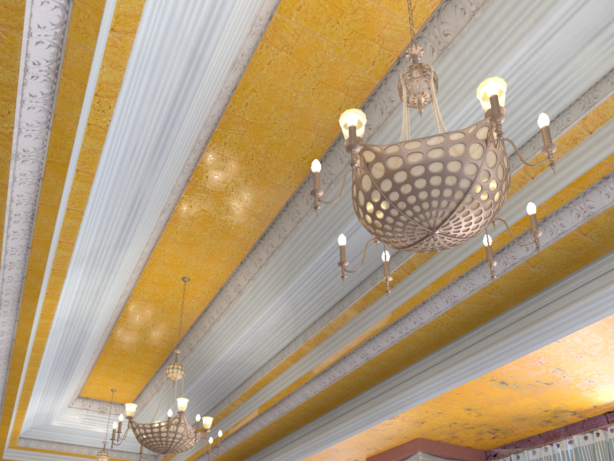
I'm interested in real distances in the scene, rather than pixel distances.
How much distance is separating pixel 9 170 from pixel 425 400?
12.4 ft

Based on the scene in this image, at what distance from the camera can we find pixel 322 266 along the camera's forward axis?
5.40 m

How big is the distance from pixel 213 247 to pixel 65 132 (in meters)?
2.70

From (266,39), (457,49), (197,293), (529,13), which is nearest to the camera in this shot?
(529,13)

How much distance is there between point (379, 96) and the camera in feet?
14.6

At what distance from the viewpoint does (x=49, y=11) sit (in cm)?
282

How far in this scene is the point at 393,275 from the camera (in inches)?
192

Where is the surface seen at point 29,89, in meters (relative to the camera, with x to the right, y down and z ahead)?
(-1.42, -0.69, 3.11)

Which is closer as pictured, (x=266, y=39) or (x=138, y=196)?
(x=266, y=39)

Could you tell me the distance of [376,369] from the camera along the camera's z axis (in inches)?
226

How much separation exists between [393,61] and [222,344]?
3974mm

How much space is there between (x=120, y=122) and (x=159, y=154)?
43cm

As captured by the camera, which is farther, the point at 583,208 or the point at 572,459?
the point at 572,459

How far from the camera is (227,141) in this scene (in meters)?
4.88

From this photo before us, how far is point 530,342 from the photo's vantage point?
4.15 m

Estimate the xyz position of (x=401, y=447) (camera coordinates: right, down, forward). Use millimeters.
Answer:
(1123, 2497, 6093)

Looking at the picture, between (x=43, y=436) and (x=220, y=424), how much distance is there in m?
3.77

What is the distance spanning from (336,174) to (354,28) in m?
1.15

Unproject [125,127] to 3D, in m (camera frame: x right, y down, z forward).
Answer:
(-1.22, -0.66, 4.02)

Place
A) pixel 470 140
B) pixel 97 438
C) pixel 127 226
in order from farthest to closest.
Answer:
pixel 97 438 > pixel 127 226 > pixel 470 140

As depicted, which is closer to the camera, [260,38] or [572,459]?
[260,38]

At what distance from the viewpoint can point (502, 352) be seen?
4.33 m

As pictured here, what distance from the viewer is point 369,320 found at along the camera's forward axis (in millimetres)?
5211
